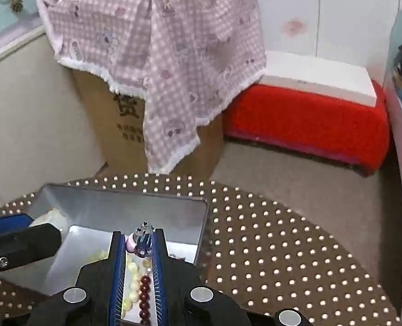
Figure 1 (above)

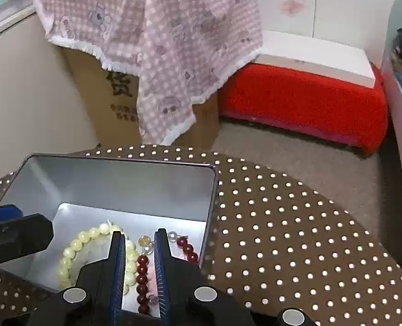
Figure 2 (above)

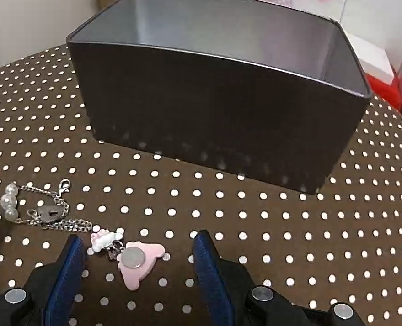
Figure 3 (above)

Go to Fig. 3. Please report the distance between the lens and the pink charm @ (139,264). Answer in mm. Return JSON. {"answer_mm": 113}
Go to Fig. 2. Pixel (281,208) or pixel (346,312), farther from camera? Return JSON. {"answer": "pixel (281,208)"}
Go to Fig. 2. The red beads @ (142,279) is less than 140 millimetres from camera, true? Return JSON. {"answer": false}
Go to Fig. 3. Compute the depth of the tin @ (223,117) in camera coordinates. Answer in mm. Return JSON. {"answer_mm": 130}
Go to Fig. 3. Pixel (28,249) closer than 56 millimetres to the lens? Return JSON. {"answer": false}
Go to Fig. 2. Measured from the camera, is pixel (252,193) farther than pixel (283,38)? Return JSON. {"answer": false}
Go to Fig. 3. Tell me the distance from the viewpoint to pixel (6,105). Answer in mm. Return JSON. {"answer_mm": 186}
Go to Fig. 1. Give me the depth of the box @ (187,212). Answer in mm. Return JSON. {"answer_mm": 205}
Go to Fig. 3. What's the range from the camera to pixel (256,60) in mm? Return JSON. {"answer_mm": 199}
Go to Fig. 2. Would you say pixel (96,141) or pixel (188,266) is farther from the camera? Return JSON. {"answer": "pixel (96,141)"}
